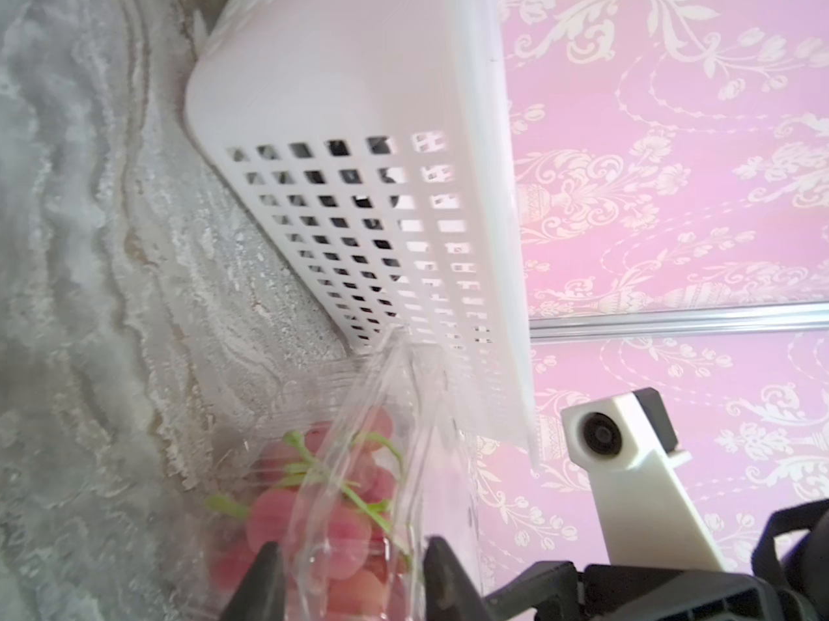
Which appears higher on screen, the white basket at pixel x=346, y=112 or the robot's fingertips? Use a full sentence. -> The white basket at pixel x=346, y=112 is higher in the shot.
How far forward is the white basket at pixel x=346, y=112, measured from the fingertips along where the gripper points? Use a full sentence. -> Looking down the gripper's axis, the fingertips are behind the white basket at pixel x=346, y=112 by 6.6 centimeters.
